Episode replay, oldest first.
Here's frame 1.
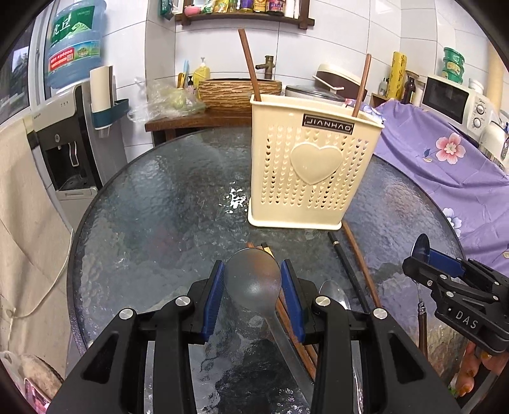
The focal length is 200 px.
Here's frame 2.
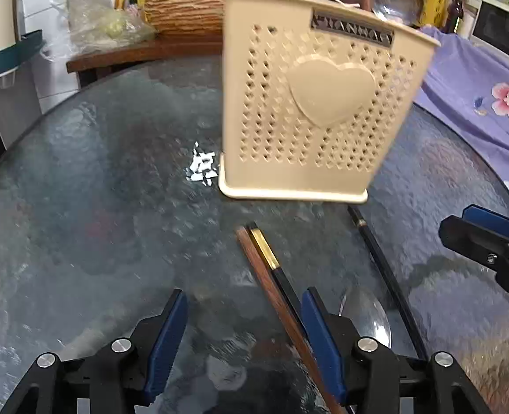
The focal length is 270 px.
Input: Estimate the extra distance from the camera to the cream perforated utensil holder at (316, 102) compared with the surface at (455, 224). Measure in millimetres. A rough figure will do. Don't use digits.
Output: Forty-two millimetres.
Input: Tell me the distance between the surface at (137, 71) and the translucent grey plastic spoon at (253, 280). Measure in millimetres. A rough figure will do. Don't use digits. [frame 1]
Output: Nine hundred two millimetres.
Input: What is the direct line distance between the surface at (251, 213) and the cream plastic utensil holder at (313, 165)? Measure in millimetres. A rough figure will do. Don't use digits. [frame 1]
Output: One hundred ten millimetres.
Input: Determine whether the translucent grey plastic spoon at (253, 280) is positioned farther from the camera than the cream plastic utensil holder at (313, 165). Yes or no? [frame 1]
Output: No.
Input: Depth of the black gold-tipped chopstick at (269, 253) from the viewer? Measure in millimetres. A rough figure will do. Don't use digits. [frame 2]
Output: One hundred eighty millimetres.
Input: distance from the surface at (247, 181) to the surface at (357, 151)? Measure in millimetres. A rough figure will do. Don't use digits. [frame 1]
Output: Two hundred three millimetres.
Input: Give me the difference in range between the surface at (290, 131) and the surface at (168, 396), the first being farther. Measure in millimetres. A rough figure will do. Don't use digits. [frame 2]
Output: Sixty-five millimetres.
